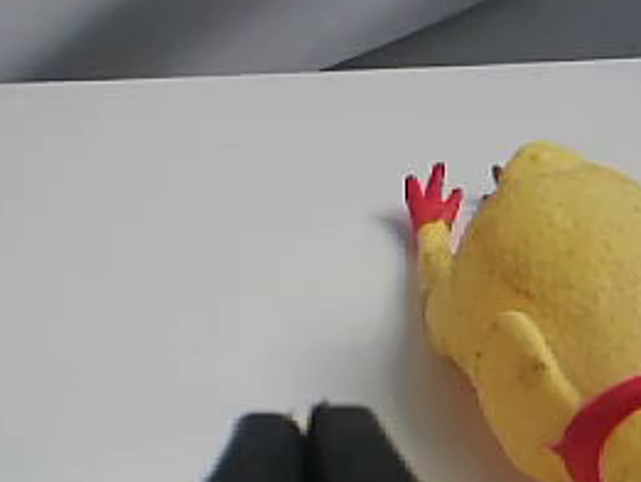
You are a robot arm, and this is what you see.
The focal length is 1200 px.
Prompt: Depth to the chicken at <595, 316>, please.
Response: 336 mm.

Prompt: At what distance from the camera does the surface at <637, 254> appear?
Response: 350 mm.

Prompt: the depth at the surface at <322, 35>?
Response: 823 mm.

